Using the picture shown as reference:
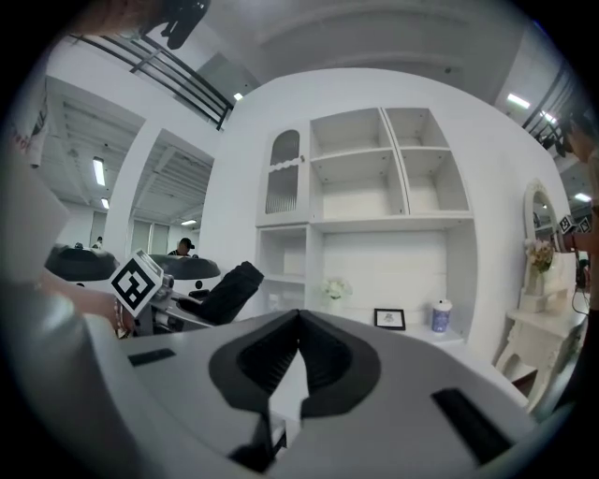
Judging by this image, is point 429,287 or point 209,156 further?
point 209,156

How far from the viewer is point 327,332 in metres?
0.073

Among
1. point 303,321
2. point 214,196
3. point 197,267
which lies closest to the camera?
point 303,321

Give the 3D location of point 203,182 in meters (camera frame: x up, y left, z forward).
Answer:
(1.250, 2.150, 2.587)

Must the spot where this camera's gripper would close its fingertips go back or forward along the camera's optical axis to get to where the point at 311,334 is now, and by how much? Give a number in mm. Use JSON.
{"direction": "back", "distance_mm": 20}

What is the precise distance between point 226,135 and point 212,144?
24.0 cm

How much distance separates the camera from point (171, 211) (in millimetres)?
4127

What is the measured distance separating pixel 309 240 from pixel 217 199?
1279 mm

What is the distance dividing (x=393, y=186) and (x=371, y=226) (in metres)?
0.229

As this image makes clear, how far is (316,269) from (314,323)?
1.941 ft

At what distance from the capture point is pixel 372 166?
637mm

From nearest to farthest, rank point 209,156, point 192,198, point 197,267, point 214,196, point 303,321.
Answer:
1. point 303,321
2. point 197,267
3. point 214,196
4. point 209,156
5. point 192,198

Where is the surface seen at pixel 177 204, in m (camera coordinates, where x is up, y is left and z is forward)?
(1.133, 3.948, 3.535)

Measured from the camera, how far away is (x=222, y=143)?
5.195 feet

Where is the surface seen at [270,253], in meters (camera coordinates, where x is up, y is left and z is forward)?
(-0.073, 0.181, 0.777)

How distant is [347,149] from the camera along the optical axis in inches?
32.66

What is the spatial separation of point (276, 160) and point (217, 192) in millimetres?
1034

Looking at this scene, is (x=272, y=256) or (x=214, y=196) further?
(x=214, y=196)

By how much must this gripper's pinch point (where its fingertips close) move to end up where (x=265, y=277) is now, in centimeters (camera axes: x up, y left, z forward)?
(-12.7, 17.2, 55.2)

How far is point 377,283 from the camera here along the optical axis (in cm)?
67.1

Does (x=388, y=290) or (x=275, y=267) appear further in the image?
(x=275, y=267)

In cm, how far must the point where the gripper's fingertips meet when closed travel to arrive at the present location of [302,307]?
78.3

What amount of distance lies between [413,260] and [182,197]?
4833 millimetres

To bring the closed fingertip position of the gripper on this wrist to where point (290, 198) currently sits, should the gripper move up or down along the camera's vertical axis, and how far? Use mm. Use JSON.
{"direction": "up", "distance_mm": 246}

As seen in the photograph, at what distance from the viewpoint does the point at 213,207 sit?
136.3 centimetres

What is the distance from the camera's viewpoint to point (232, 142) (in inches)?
56.88

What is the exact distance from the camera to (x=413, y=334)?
0.454 meters
